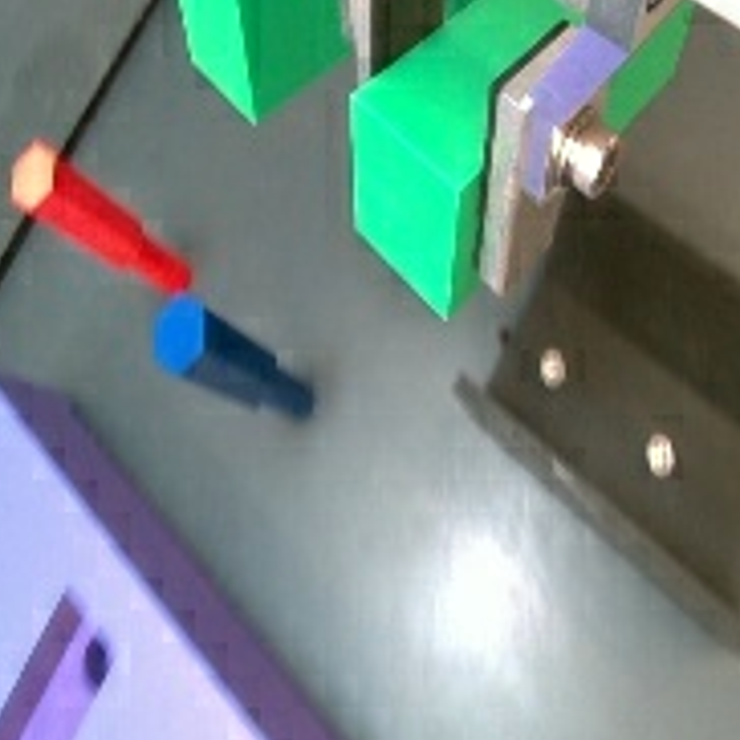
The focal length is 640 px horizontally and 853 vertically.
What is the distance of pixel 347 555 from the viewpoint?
29.7cm

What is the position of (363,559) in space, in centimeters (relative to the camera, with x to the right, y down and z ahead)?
(-0.2, 6.4, 29.4)

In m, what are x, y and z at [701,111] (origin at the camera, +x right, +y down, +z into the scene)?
(0.151, -0.088, 0.275)

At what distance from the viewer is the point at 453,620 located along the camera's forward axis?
0.909 ft

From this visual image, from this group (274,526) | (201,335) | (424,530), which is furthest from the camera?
(274,526)

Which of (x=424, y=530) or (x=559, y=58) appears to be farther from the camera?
(x=424, y=530)

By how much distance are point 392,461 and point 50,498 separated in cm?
15.0

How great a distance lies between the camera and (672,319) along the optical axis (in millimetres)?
246

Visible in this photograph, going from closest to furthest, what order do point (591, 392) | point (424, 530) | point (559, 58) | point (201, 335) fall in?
point (559, 58), point (201, 335), point (591, 392), point (424, 530)

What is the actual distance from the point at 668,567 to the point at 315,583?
15.6 cm

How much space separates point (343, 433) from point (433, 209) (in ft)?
0.584

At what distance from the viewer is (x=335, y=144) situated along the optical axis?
1.095 feet

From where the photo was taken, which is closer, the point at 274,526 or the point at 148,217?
the point at 274,526

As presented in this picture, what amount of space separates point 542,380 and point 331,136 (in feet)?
0.489

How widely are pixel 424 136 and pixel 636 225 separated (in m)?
0.140

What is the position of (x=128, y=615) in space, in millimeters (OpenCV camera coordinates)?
(-97, 74, 266)

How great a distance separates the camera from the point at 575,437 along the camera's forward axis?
0.265 m

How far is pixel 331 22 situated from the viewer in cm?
18.7

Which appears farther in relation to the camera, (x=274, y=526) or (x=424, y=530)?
(x=274, y=526)

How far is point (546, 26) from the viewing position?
0.153m

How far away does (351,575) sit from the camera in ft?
0.967

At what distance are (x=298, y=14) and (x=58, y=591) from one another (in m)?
0.209

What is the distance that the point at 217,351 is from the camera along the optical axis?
0.749ft
